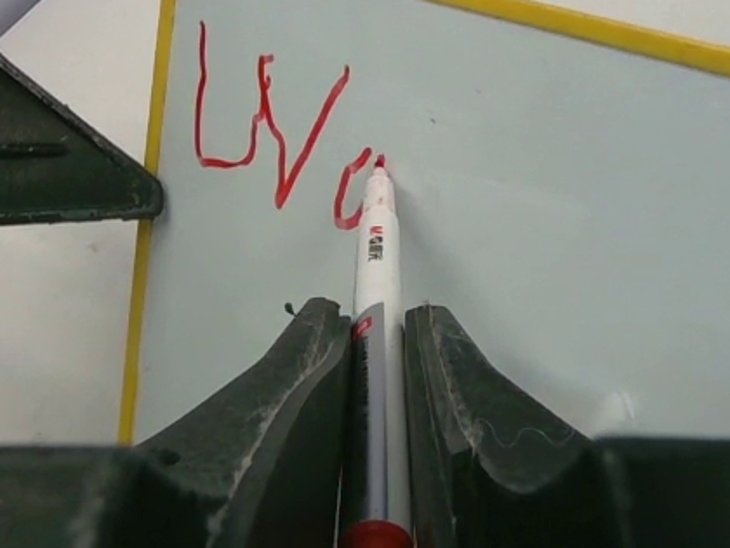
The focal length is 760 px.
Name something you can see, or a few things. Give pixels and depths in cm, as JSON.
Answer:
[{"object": "white marker", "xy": [376, 267], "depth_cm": 15.7}]

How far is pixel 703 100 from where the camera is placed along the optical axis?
0.166 m

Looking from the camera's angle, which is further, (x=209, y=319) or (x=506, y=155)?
(x=209, y=319)

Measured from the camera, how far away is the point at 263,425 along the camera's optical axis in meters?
0.084

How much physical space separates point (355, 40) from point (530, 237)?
0.248 feet

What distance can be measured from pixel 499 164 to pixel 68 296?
1.103 feet

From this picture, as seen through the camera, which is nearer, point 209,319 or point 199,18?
point 199,18

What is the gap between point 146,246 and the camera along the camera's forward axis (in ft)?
0.911

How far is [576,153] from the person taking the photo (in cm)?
18.5

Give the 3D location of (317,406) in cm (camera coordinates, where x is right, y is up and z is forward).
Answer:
(-0.6, -1.5, 9.0)

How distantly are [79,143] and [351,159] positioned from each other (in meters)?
0.095

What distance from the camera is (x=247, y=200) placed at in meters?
0.247

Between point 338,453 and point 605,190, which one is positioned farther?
point 605,190

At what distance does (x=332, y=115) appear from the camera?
0.223 m

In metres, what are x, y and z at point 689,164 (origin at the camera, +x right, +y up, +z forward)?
(0.076, 0.025, 0.171)

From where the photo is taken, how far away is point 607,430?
19.7 centimetres

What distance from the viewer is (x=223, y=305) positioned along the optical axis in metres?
0.263

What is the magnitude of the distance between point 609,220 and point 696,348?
0.122 ft
